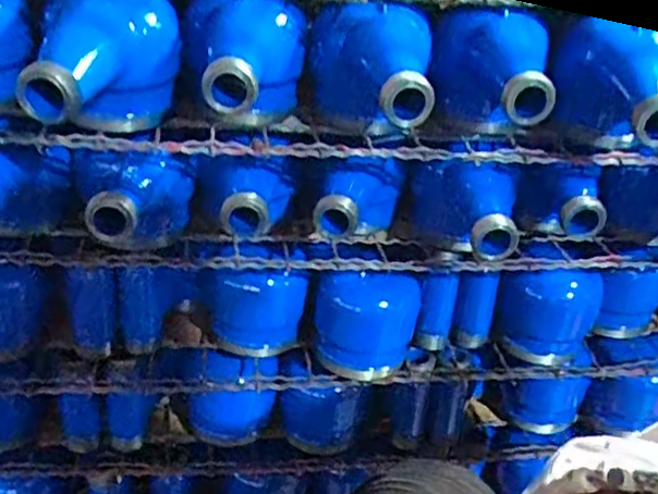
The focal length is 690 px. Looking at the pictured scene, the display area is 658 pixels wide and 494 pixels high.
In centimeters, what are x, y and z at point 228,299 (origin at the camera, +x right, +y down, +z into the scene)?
(-8.3, 4.4, 57.2)

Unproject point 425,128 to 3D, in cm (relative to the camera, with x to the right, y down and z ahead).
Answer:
(7.2, -8.8, 51.6)

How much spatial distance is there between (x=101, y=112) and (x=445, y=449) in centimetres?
43.3

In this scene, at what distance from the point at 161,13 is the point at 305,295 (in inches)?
9.65

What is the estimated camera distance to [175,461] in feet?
2.02

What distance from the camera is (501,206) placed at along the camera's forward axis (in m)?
0.55

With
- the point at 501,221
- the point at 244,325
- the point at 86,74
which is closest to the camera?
the point at 86,74

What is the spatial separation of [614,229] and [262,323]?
1.015ft

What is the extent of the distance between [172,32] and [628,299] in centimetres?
45.9

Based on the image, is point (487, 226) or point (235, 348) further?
point (235, 348)

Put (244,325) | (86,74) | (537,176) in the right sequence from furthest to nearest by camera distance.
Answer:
(244,325), (537,176), (86,74)

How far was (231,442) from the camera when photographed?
641 millimetres

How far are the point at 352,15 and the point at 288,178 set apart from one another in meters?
0.14

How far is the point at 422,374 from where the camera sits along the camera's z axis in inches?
23.23

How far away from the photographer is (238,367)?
0.60 metres

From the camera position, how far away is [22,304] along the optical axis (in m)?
0.54

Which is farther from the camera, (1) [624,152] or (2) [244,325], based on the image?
(2) [244,325]

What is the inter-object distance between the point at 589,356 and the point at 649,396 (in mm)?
80

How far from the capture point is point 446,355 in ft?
2.06

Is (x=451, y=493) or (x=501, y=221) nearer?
(x=451, y=493)

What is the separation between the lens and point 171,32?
44.8 centimetres

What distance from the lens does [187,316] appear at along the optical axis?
2.042ft

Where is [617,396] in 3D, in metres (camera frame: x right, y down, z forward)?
(0.283, 0.147, 0.669)
